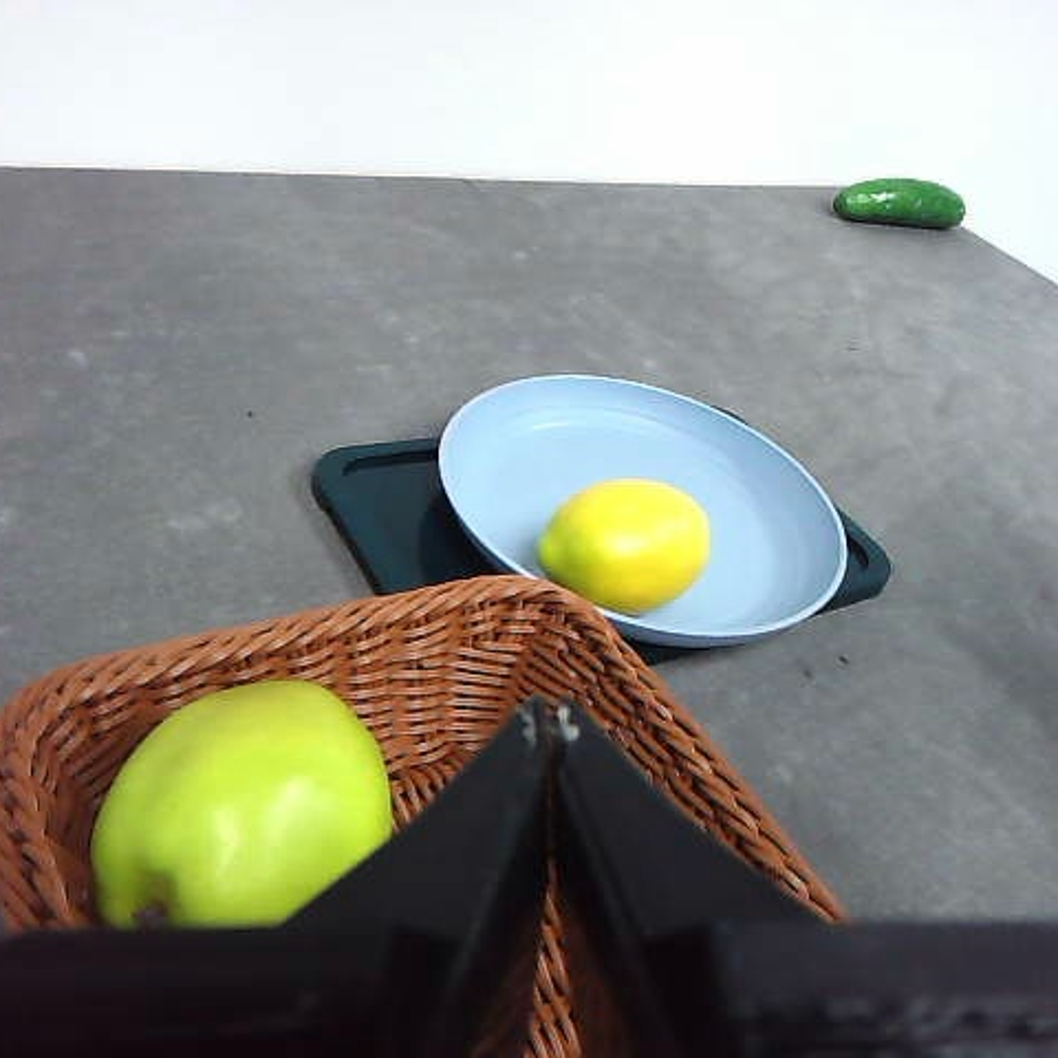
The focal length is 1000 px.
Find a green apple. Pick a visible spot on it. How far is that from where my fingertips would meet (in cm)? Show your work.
Where the fingertips would meet: pixel (550, 732), depth ≈ 13.3 cm
Green apple: pixel (252, 799), depth ≈ 24.5 cm
Forward = object depth − fingertip depth = 24.5 − 13.3 = 11.2 cm
Right of the fingertips ≈ -7.3 cm
Down from the fingertips ≈ 3.9 cm
Total distance = √(forward² + right² + down²) = √(11.2² + (-7.3)² + 3.9²) = 13.9 cm
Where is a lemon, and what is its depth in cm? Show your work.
Location: (629, 541)
Opposite edges: (560, 507), (698, 576)
Apparent size = √((698 − 560)² + (576 − 507)²) = 154 px
Real size ≈ 6.7 cm
Distance from the camera = focal length × real size / apparent size = 1000 × 6.7 / 154 = 43.5 cm
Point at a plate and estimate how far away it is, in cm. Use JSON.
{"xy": [541, 439], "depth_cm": 53.7}
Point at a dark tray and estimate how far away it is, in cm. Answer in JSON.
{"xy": [380, 490], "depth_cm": 48.3}
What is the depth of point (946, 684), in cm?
48.0
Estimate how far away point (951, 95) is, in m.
1.016
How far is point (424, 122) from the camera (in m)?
0.777
